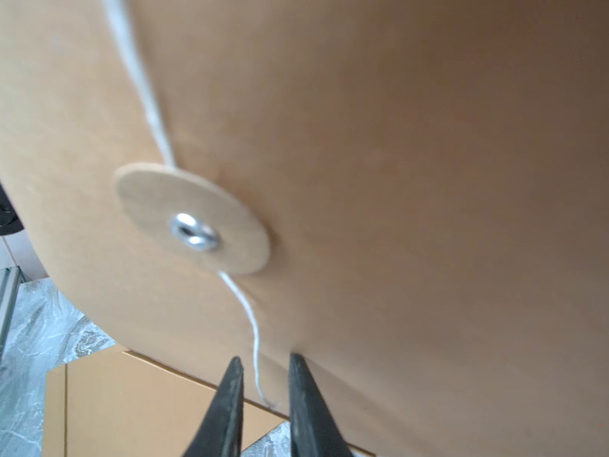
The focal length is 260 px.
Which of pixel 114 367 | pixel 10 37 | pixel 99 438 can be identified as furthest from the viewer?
pixel 114 367

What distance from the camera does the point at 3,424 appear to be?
0.30 metres

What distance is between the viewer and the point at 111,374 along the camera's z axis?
385mm

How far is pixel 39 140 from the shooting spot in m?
0.05

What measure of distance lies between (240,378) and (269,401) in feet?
0.22

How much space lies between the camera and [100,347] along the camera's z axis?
0.41 m

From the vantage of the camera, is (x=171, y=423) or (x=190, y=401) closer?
(x=171, y=423)

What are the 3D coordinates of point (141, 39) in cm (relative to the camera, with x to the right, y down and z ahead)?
(-2.7, -2.9, 3.8)

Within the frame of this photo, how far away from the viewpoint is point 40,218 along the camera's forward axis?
0.07 meters

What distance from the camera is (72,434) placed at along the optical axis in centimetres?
31.7

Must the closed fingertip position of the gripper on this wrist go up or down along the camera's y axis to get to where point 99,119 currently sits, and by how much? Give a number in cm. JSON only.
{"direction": "up", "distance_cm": 7.1}

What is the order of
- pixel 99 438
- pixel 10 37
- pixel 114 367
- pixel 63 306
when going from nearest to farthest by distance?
pixel 10 37 → pixel 99 438 → pixel 114 367 → pixel 63 306

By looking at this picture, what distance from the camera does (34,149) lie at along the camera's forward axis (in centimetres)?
5.5

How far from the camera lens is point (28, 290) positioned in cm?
45.0

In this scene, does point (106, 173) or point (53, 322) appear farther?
point (53, 322)

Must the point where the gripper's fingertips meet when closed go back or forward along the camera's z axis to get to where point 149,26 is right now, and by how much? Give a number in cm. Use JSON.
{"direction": "back", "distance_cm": 5.7}

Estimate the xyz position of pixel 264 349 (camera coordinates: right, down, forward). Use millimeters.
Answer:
(-17, 45, 102)

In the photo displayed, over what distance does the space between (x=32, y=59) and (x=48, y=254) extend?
8.1cm

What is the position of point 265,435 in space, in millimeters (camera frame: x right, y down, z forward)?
(-62, 296, 389)

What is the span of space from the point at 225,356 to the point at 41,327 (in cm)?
54.6

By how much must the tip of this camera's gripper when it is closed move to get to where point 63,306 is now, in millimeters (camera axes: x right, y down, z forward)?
(-468, 96, 353)

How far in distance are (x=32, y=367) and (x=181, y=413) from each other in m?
0.26

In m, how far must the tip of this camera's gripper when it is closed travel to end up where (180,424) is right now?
0.39

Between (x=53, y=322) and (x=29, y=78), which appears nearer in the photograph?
(x=29, y=78)

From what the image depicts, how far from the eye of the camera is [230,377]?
0.257 feet

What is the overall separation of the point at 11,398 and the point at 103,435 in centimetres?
15.6
